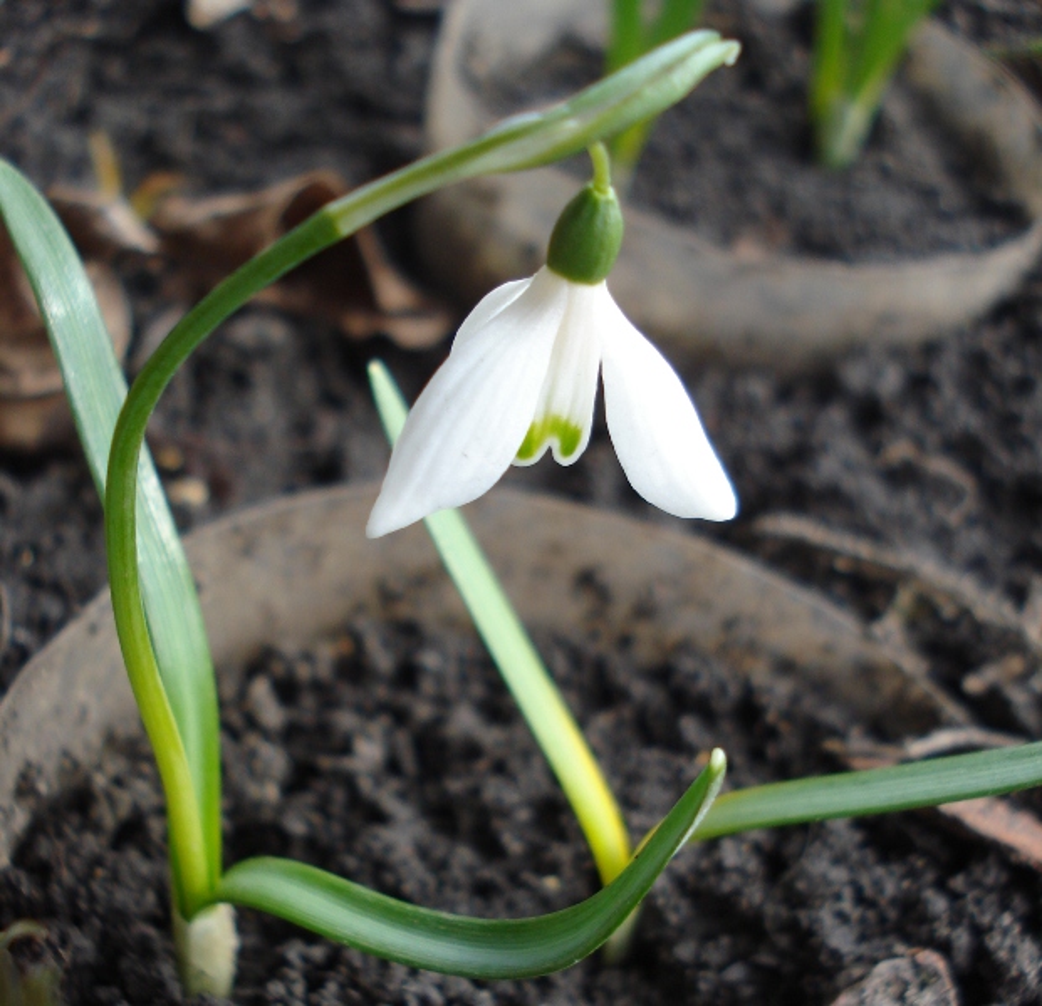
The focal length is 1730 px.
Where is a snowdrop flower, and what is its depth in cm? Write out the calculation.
Location: (554, 389)
Edges: (366, 527), (645, 339)
Size in the image = √((645 - 366)² + (527 - 339)²) = 336 px
Physical size ≈ 2.4 cm
Depth = focal length · physical size / size in the image = 1730 · 2.4 / 336 = 12.4 cm
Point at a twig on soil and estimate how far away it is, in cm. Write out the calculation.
Location: (905, 570)
Edges: (764, 517), (1039, 637)
Size in the image = √((1039 - 764)² + (637 - 517)²) = 300 px
Physical size ≈ 3.5 cm
Depth = focal length · physical size / size in the image = 1730 · 3.5 / 300 = 20.2 cm
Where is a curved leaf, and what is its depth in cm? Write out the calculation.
Location: (462, 931)
Edges: (215, 896), (653, 881)
Size in the image = √((653 - 215)² + (896 - 881)²) = 438 px
Physical size ≈ 3.4 cm
Depth = focal length · physical size / size in the image = 1730 · 3.4 / 438 = 13.4 cm
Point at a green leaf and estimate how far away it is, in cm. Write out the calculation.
Location: (521, 663)
Edges: (369, 366), (621, 869)
Size in the image = √((621 - 369)² + (869 - 366)²) = 563 px
Physical size ≈ 5.1 cm
Depth = focal length · physical size / size in the image = 1730 · 5.1 / 563 = 15.7 cm
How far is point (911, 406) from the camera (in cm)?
24.6
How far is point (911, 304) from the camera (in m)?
0.24
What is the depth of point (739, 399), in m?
0.24
